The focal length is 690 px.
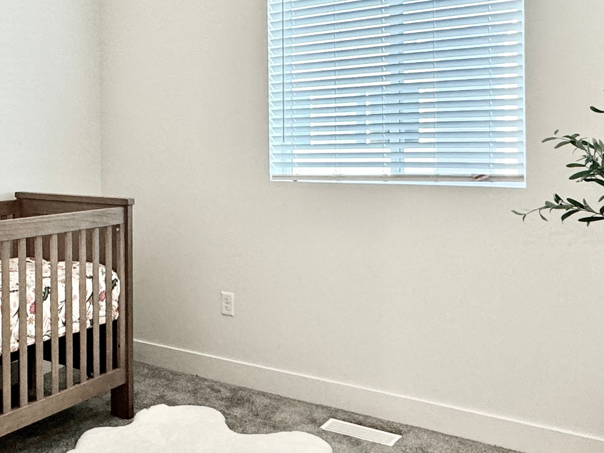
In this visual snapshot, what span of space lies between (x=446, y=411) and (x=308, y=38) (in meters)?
1.61

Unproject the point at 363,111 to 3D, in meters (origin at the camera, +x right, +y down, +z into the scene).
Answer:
(0.25, -0.48, 2.89)

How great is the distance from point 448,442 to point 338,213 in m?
0.96

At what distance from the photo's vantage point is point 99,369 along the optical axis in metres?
2.73

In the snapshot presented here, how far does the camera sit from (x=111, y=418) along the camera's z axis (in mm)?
2842

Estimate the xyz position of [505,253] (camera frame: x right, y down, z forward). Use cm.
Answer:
(73, 9, 267)

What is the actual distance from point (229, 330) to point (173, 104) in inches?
44.6

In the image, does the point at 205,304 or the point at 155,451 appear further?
the point at 205,304

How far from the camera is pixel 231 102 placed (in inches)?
127

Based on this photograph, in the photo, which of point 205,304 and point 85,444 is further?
point 205,304

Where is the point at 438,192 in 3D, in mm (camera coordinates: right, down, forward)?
(517, -139, 2765)

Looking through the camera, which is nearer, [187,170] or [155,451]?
[155,451]

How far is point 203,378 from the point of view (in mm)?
3388

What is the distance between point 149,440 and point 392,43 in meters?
1.79

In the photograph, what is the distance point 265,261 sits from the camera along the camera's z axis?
3197 mm

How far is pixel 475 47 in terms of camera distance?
2632 mm

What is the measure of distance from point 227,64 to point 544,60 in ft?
4.54

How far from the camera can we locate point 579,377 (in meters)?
2.60

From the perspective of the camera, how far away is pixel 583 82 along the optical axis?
247 cm

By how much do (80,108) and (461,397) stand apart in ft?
7.41

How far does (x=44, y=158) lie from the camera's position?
330 centimetres
